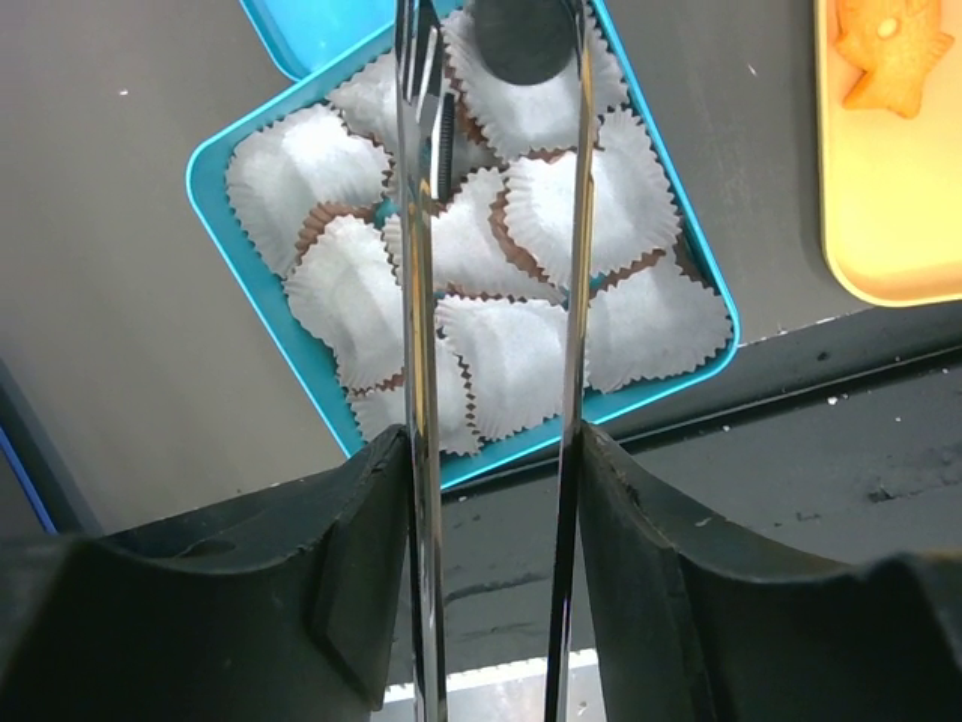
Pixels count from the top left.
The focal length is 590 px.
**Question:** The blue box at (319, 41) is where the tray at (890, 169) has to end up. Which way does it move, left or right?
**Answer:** Left

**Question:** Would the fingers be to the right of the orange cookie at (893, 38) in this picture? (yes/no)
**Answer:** No

